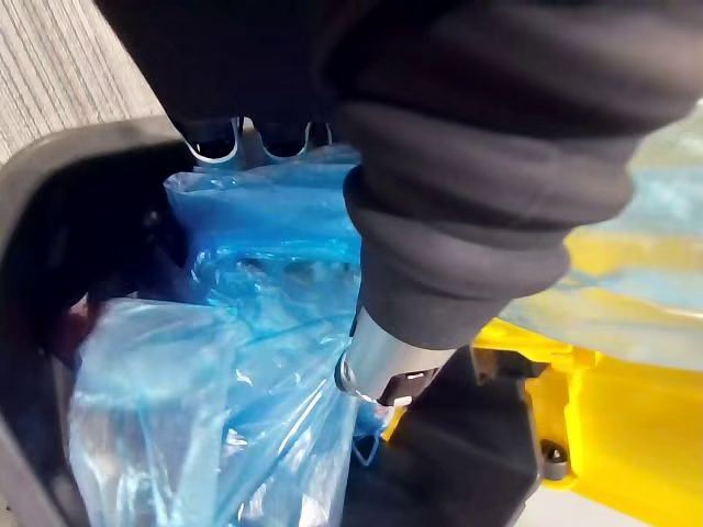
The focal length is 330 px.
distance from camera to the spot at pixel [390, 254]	2.6 inches
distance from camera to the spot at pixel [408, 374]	4.1 inches
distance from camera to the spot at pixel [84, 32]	14.6 inches
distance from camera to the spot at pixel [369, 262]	3.1 inches
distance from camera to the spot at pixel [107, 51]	15.1 inches
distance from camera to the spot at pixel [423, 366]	3.9 inches
